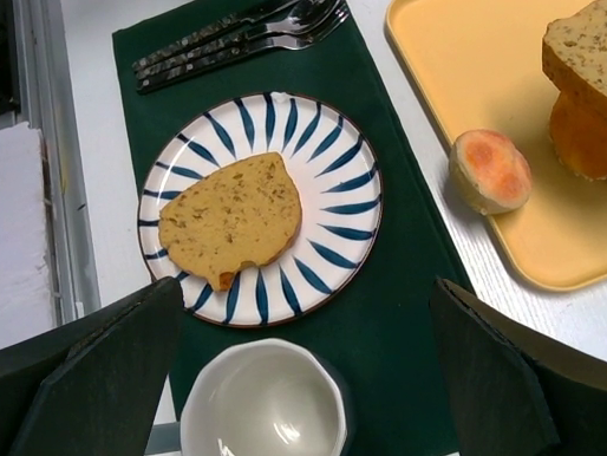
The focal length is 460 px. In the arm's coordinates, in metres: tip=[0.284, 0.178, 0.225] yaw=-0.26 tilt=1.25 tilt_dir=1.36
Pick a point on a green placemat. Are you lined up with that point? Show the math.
Green placemat: at (373, 331)
Where the gripper would land if it went straight down: (353, 358)
Gap right in the picture: about 0.015 m
Gap up in the picture: about 0.018 m
Picture right, in the arm's axes = (cos(yaw), sin(yaw)) = (cos(-0.26), sin(-0.26)) = (0.966, -0.257)
Picture up, in the arm's axes = (-sin(yaw), cos(yaw)) = (0.257, 0.966)
Move = gap right * picture right + gap up * picture up = 0.015 * (0.966, -0.257) + 0.018 * (0.257, 0.966) = (0.019, 0.014) m
Target = tip + move = (0.284, 0.178) + (0.019, 0.014) = (0.303, 0.192) m
Distance to move = sqrt(0.019^2 + 0.014^2) = 0.024 m
Lined up (within 0.02 m)? 0.024 >= 0.02, so no
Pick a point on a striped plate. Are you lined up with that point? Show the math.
Striped plate: at (331, 163)
Where the gripper would land if it went straight down: (353, 358)
Gap right in the picture: about -0.015 m
Gap up in the picture: about 0.154 m
Picture right, in the arm's axes = (cos(yaw), sin(yaw)) = (cos(-0.26), sin(-0.26)) = (0.966, -0.257)
Picture up, in the arm's axes = (-sin(yaw), cos(yaw)) = (0.257, 0.966)
Move = gap right * picture right + gap up * picture up = -0.015 * (0.966, -0.257) + 0.154 * (0.257, 0.966) = (0.025, 0.153) m
Target = tip + move = (0.284, 0.178) + (0.025, 0.153) = (0.309, 0.331) m
Distance to move = sqrt(0.025^2 + 0.153^2) = 0.155 m
Lined up (within 0.02 m)? 0.155 >= 0.02, so no
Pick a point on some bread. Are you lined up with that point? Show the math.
Bread: at (234, 222)
Where the gripper would land if it went straight down: (353, 358)
Gap right in the picture: about -0.087 m
Gap up in the picture: about 0.098 m
Picture right, in the arm's axes = (cos(yaw), sin(yaw)) = (cos(-0.26), sin(-0.26)) = (0.966, -0.257)
Picture up, in the arm's axes = (-sin(yaw), cos(yaw)) = (0.257, 0.966)
Move = gap right * picture right + gap up * picture up = -0.087 * (0.966, -0.257) + 0.098 * (0.257, 0.966) = (-0.059, 0.117) m
Target = tip + move = (0.284, 0.178) + (-0.059, 0.117) = (0.225, 0.295) m
Distance to move = sqrt((-0.059)^2 + 0.117^2) = 0.131 m
Lined up (within 0.02 m)? 0.131 >= 0.02, so no
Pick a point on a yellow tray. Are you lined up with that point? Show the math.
Yellow tray: at (464, 30)
Where the gripper would land if it went straight down: (353, 358)
Gap right in the picture: about 0.106 m
Gap up in the picture: about 0.287 m
Picture right, in the arm's axes = (cos(yaw), sin(yaw)) = (cos(-0.26), sin(-0.26)) = (0.966, -0.257)
Picture up, in the arm's axes = (-sin(yaw), cos(yaw)) = (0.257, 0.966)
Move = gap right * picture right + gap up * picture up = 0.106 * (0.966, -0.257) + 0.287 * (0.257, 0.966) = (0.176, 0.250) m
Target = tip + move = (0.284, 0.178) + (0.176, 0.250) = (0.460, 0.428) m
Distance to move = sqrt(0.176^2 + 0.250^2) = 0.306 m
Lined up (within 0.02 m)? 0.306 >= 0.02, so no
